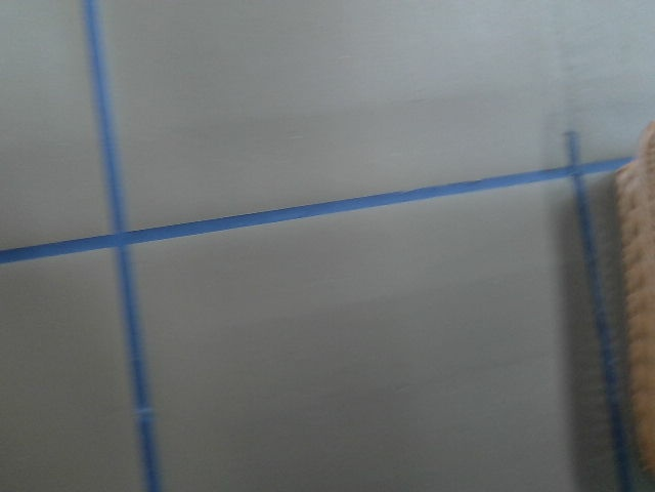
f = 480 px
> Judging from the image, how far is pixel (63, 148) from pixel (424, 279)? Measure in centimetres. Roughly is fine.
approx 31 cm
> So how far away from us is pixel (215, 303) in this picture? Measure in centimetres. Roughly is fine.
Approximately 38 cm.
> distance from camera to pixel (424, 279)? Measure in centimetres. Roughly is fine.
41 cm.
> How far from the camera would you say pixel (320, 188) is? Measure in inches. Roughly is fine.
Roughly 16 in.
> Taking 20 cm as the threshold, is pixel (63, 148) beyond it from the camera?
yes
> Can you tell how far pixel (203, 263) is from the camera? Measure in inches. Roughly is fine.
15 in.
